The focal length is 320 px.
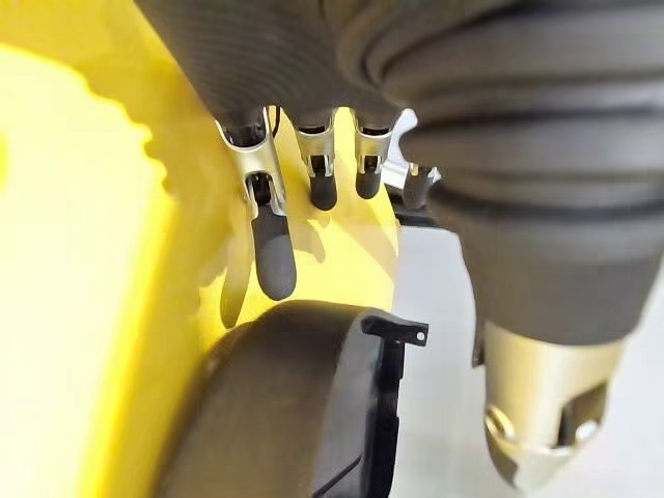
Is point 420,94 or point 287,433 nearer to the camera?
point 420,94

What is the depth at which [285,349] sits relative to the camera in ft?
0.451

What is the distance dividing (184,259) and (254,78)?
7.7 cm

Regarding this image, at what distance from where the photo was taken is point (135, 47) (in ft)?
0.353

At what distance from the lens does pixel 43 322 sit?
93 mm

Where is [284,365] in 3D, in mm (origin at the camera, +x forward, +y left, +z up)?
(132, 22, -40)

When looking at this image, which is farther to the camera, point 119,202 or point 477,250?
point 119,202

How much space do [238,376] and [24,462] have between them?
0.215 feet

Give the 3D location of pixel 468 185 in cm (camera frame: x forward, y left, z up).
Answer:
(6.1, -2.4, 1.5)

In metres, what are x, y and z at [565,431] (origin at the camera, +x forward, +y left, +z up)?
(0.071, -0.049, -0.035)

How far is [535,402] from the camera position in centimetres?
7.0

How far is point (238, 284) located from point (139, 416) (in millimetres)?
67

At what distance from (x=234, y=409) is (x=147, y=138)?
104 millimetres

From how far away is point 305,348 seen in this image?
0.135 metres

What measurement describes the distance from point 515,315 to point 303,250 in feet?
0.561

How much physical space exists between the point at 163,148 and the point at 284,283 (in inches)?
2.67

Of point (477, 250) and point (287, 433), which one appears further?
point (287, 433)

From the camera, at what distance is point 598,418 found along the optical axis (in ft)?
0.231

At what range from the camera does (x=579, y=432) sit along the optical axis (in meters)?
0.070

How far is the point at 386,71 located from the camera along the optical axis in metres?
0.066

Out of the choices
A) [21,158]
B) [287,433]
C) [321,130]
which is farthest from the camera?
[321,130]

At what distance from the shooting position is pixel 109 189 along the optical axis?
0.347ft

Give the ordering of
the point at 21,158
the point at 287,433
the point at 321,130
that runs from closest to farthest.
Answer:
the point at 21,158
the point at 287,433
the point at 321,130
